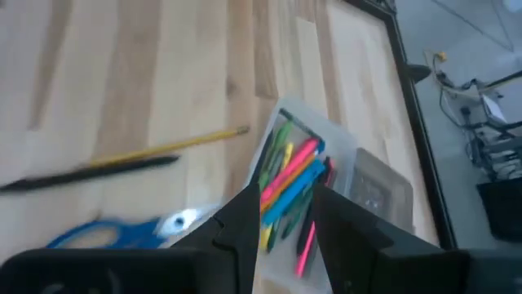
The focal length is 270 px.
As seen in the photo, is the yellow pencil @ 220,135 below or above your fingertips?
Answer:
Above.
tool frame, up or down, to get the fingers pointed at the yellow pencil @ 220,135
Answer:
Down.
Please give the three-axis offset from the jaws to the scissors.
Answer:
Left: 12.1 centimeters, down: 10.8 centimeters, forward: 10.6 centimeters.
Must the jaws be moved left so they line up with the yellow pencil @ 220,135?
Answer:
Yes.
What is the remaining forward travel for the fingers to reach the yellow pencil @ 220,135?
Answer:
20.8 centimeters.
